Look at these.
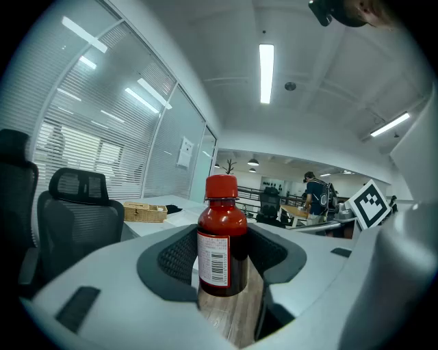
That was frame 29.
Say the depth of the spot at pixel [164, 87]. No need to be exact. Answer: 1.0 m
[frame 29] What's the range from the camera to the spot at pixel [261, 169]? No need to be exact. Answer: 4.6 m
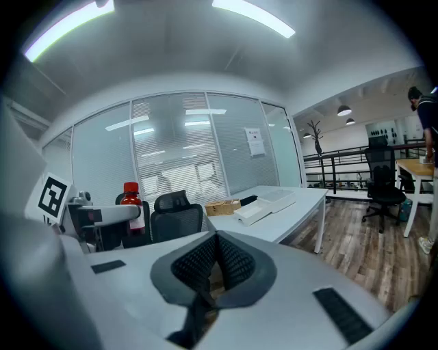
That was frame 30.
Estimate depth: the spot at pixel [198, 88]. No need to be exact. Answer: 1.3 m
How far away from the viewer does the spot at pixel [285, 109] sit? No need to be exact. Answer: 2.0 m
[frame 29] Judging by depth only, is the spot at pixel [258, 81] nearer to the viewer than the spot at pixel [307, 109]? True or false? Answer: true
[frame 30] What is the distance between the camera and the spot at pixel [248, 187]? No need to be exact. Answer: 1.5 m
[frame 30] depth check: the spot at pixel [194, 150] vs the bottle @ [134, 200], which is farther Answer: the spot at pixel [194, 150]
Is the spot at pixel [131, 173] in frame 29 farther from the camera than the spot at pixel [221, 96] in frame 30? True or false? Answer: false
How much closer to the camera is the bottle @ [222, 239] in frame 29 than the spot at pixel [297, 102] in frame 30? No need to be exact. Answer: 1.7 m
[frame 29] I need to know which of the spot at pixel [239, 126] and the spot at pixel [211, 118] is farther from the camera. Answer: the spot at pixel [239, 126]
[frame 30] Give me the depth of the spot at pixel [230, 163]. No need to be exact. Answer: 1.4 m
